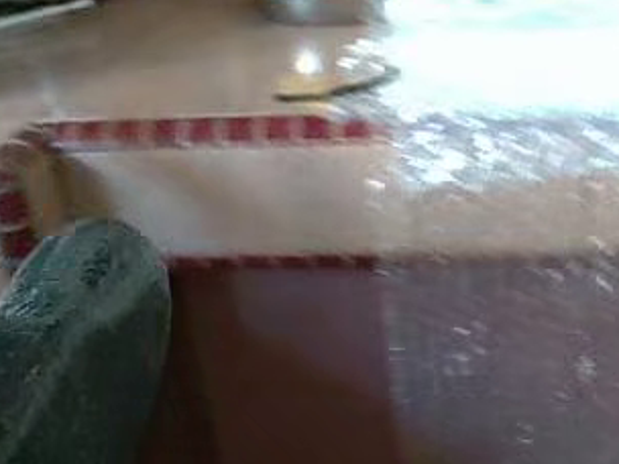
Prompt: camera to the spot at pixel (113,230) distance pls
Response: The spot at pixel (113,230) sits about 3.7 inches away.

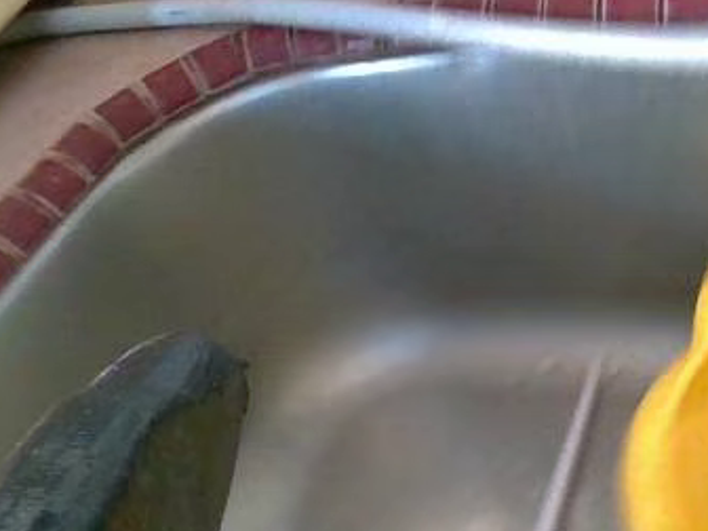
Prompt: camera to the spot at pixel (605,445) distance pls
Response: The spot at pixel (605,445) sits about 12.5 inches away.

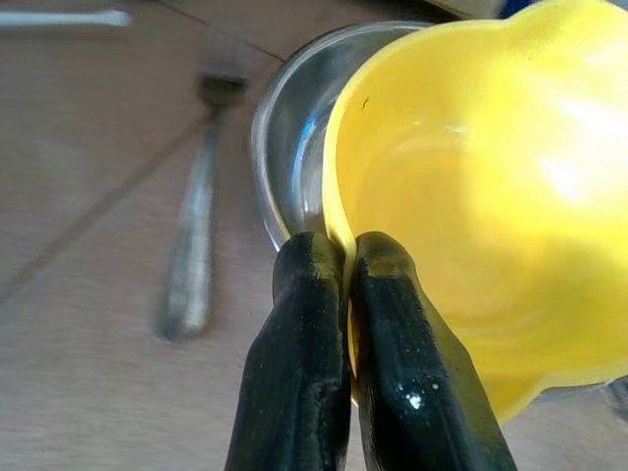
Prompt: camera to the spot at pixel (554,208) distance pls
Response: The spot at pixel (554,208) sits about 6.3 inches away.

